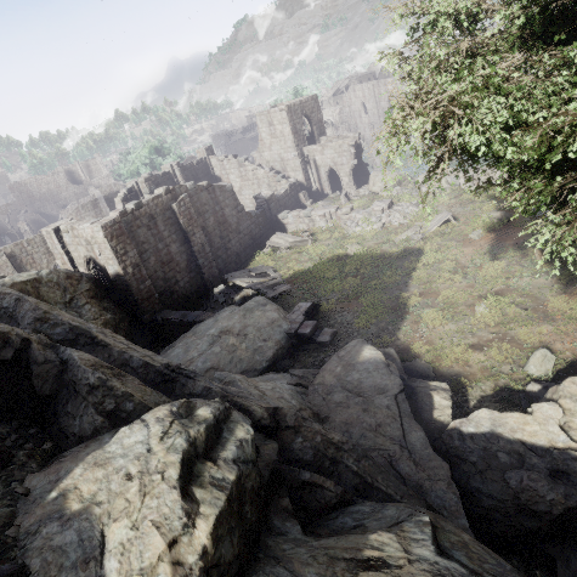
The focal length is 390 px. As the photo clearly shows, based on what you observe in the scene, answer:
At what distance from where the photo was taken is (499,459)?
8.68 meters

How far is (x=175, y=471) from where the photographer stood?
5.31 m

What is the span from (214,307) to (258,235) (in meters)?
9.77

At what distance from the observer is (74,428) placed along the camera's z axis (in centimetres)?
713

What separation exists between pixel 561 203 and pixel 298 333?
11.3 m

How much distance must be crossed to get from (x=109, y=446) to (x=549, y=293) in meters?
15.5

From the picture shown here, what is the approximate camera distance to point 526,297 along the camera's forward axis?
597 inches

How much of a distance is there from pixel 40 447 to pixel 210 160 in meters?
36.0

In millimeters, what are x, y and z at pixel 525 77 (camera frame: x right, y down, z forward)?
(4566, -4077, 7052)

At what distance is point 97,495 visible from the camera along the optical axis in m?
5.36

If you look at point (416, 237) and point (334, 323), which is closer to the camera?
point (334, 323)

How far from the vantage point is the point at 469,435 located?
362 inches

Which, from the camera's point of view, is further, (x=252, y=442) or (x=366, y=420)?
(x=366, y=420)

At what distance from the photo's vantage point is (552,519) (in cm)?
781

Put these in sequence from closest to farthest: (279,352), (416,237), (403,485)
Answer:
(403,485)
(279,352)
(416,237)

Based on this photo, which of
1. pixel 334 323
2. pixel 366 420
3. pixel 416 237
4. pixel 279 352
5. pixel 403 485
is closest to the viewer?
pixel 403 485

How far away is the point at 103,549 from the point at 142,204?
20181 millimetres

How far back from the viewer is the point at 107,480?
217 inches

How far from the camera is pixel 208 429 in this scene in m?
6.15

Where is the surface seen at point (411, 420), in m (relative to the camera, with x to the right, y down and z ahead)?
(3.12, 3.31, 10.24)

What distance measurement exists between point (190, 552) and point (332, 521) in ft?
8.78

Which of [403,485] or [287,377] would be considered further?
[287,377]

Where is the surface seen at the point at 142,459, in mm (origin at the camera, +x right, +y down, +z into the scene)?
(-1997, 2316, 5633)
